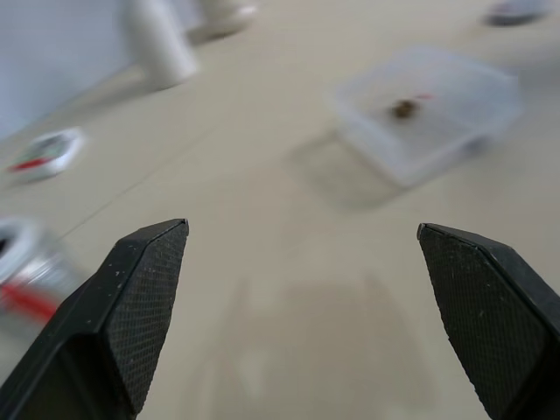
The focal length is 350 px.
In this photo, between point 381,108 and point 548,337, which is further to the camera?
point 381,108

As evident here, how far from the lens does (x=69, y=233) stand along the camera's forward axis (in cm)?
35.9

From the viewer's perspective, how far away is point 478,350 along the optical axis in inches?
2.87

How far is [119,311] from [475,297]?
72 millimetres

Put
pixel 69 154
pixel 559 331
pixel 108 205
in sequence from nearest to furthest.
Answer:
pixel 559 331 → pixel 108 205 → pixel 69 154

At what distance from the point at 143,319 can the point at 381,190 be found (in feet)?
0.717

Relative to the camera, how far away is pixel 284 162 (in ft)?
1.056

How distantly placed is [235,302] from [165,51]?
0.426 metres

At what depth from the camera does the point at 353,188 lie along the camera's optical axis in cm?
26.9

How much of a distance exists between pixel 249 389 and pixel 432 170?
0.633 ft

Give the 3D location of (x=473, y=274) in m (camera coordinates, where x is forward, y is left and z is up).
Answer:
(0.075, -0.042, -0.014)

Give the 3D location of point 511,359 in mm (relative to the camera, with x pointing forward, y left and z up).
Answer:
(64, -43, -28)

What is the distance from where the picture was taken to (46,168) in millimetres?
475

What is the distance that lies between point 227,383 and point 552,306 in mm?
169

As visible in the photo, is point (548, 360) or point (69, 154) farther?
point (69, 154)

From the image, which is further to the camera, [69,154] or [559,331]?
[69,154]

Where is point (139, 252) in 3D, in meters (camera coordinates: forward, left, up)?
(0.071, 0.029, -0.009)

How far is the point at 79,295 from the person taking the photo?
0.205ft

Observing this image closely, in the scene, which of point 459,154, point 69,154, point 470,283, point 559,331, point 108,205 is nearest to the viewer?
point 559,331

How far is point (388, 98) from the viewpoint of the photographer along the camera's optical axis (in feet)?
1.093

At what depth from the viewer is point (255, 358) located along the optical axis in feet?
0.637

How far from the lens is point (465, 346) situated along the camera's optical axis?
7.8cm
